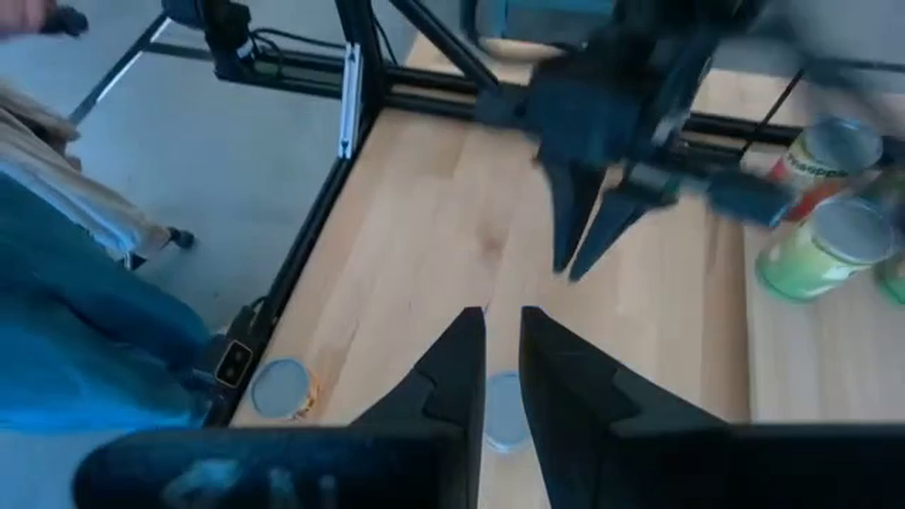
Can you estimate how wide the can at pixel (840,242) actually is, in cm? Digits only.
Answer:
6.5
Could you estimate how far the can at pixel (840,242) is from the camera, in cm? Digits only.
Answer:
39.9
